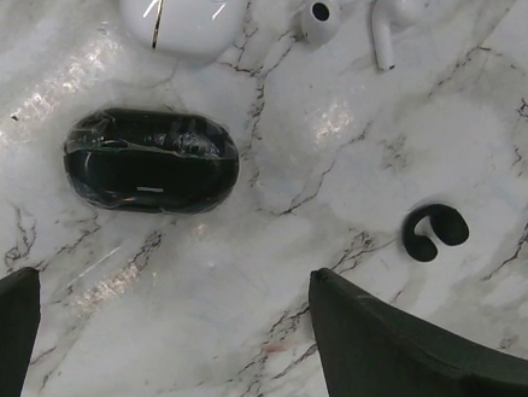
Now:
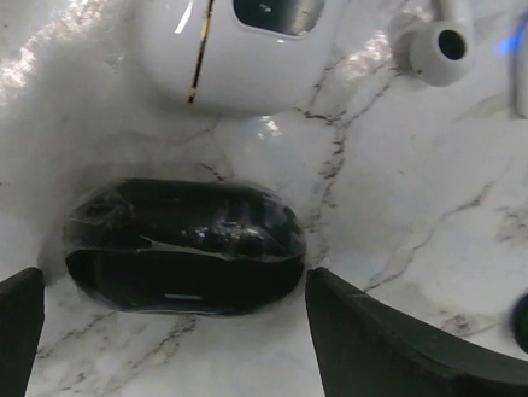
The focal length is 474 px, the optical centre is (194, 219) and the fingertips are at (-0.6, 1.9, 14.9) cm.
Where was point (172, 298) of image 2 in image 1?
[141, 190]
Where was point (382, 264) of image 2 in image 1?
[300, 187]
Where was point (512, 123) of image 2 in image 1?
[378, 76]
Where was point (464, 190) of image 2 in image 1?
[352, 126]
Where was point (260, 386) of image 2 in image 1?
[216, 299]
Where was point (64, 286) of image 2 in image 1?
[60, 205]
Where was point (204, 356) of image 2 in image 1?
[168, 270]
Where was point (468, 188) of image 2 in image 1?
[355, 125]
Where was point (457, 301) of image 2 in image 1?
[361, 219]
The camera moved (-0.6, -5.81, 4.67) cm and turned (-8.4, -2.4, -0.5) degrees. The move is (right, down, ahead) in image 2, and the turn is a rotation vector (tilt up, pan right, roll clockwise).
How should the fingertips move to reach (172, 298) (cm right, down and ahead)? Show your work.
Match in image 1: (141, 190)
Lens distortion: small
With the camera's turn undone = (141, 190) rotated by (8.4, 2.4, 0.5) degrees = (161, 119)
Shift in y = 119 - 298 = -179 px
Pixels from centre = 119 - 219 = -100 px
Depth = (focal length · move down - pixels from centre · move ahead) / shift = (474 · (-5.81) - (-100) · 4.67) / (-179) = (-2753.94 - (-467)) / (-179) = -2286.94 / (-179) = 12.8 cm
Right of the camera = (x - centre x) · depth / focal length = (172 - 194) · 12.8 / 474 = -0.6 cm
Down from the camera = (y - centre y) · depth / focal length = (298 - 219) · 12.8 / 474 = 2.1 cm
Offset = (right, down, depth) - fingertips = (-0.6, 2.1, 12.8) - (-0.6, 1.9, 14.9) = (0.0, 0.2, -2.1) cm
Would closing now pinch that exact spot? maybe
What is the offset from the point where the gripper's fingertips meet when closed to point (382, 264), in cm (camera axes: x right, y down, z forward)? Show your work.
Match in image 1: (300, 187)
Lens distortion: small
With the camera's turn undone = (300, 187) rotated by (8.4, 2.4, 0.5) degrees = (324, 116)
Shift in y = 116 - 264 = -148 px
Pixels from centre = 116 - 219 = -103 px
Depth = (focal length · move down - pixels from centre · move ahead) / shift = (474 · (-5.81) - (-103) · 4.67) / (-148) = (-2753.94 - (-481.01)) / (-148) = -2272.93 / (-148) = 15.4 cm
Right of the camera = (x - centre x) · depth / focal length = (382 - 194) · 15.4 / 474 = 6.1 cm
Down from the camera = (y - centre y) · depth / focal length = (264 - 219) · 15.4 / 474 = 1.5 cm
Offset = (right, down, depth) - fingertips = (6.1, 1.5, 15.4) - (-0.6, 1.9, 14.9) = (6.7, -0.4, 0.5) cm
Would closing now pinch that exact spot? no
